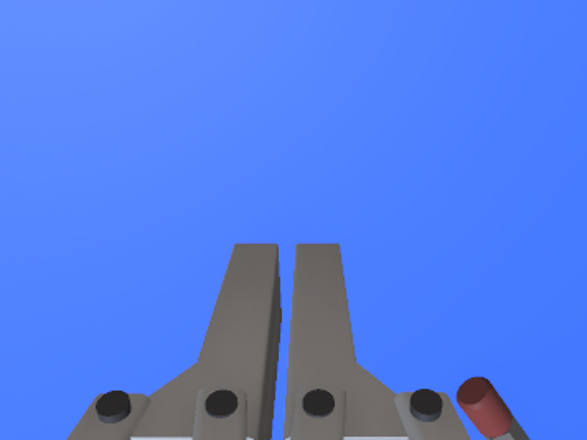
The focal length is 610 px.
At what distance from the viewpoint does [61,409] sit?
0.164 m

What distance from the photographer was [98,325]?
14.8 cm

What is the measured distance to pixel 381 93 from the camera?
4.51 inches

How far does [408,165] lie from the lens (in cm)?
12.3

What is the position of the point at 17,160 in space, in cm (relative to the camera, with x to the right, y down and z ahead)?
(-5.5, -1.2, 12.4)

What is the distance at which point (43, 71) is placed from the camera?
114mm

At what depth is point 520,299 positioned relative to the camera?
5.57 inches

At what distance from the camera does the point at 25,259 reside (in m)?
0.138

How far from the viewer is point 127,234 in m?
0.134

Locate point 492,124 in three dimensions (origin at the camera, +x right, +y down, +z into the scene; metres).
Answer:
(0.039, -0.019, 0.117)

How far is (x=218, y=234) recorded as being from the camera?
0.133 m
